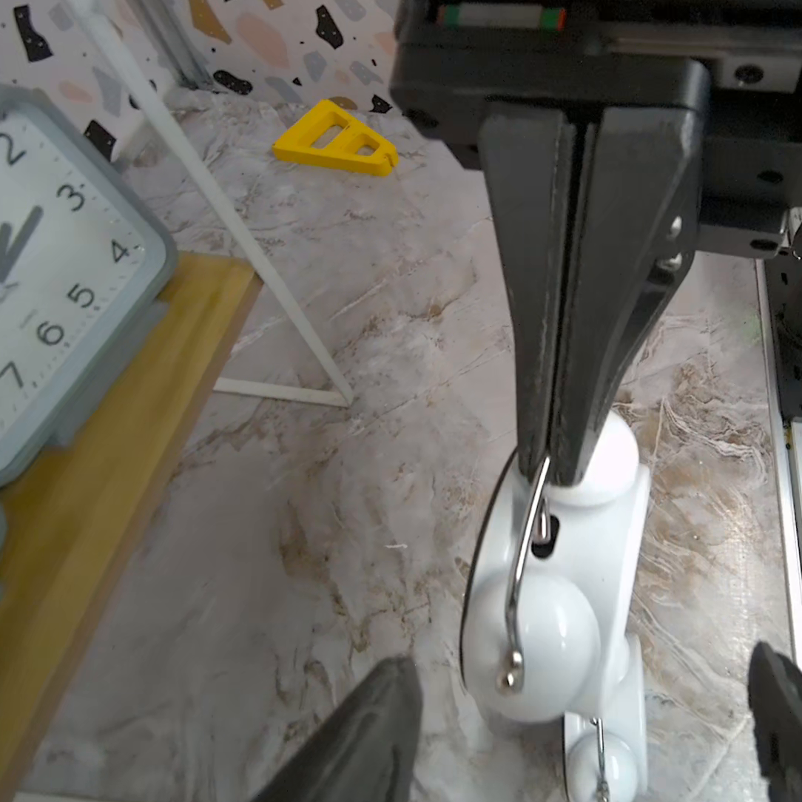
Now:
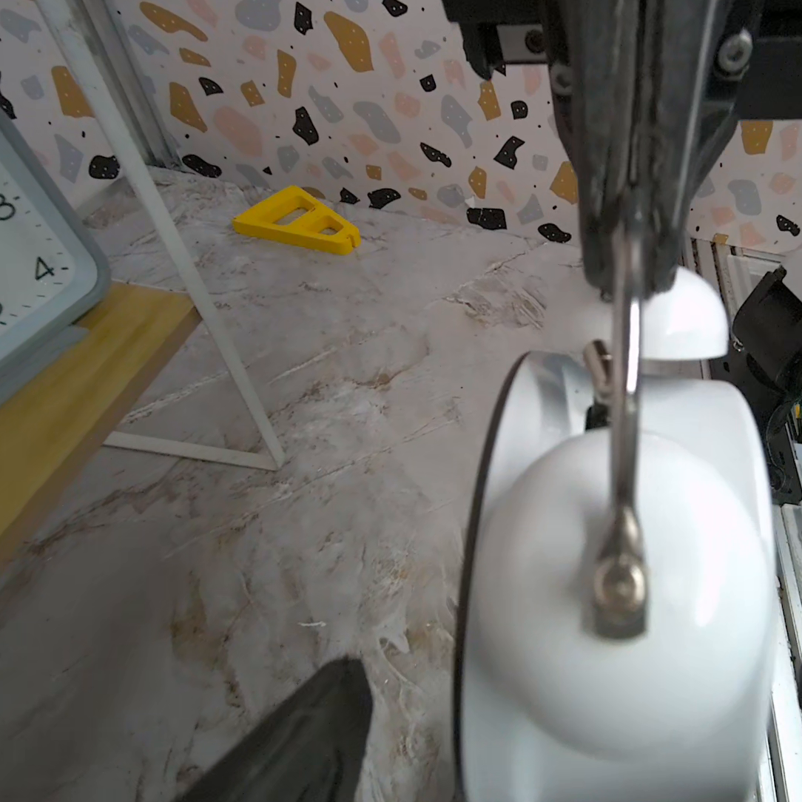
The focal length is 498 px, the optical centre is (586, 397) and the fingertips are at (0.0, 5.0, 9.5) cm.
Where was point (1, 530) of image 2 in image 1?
[138, 498]
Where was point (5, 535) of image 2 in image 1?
[143, 503]
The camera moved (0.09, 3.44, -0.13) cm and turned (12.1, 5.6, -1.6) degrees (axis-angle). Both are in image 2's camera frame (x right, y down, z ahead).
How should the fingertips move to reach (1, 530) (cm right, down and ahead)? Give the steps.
Same point in image 1: (138, 498)
Lens distortion: small
With the camera's turn undone = (138, 498) rotated by (-12.1, -5.6, 1.6) degrees = (-2, 616)
Shift in y = 616 - 530 = 86 px
Pixels from centre = 616 - 397 = 219 px
Depth = (focal length · move down - pixels from centre · move ahead) / shift = (498 · 3.44 - 219 · (-0.13)) / 86 = (1713.12 - (-28.47)) / 86 = 1741.59 / 86 = 20.3 cm
Right of the camera ≈ -24.0 cm
Down from the camera ≈ 5.0 cm
Offset = (right, down, depth) - fingertips = (-24.0, 5.0, 20.3) - (0.0, 5.0, 9.5) = (-24.0, 0.0, 10.8) cm
Is that point where the fingertips would close? no
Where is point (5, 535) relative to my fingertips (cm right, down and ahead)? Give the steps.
Same point in image 1: (143, 503)
Lens distortion: small
With the camera's turn undone = (143, 503) rotated by (-12.1, -5.6, 1.6) degrees = (3, 622)
Shift in y = 622 - 535 = 87 px
Pixels from centre = 622 - 397 = 225 px
Depth = (focal length · move down - pixels from centre · move ahead) / shift = (498 · 3.44 - 225 · (-0.13)) / 87 = (1713.12 - (-29.25)) / 87 = 1742.37 / 87 = 20.0 cm
Right of the camera ≈ -23.5 cm
Down from the camera ≈ 5.1 cm
Offset = (right, down, depth) - fingertips = (-23.5, 5.1, 20.0) - (0.0, 5.0, 9.5) = (-23.5, 0.1, 10.5) cm
Is that point where the fingertips would close? no
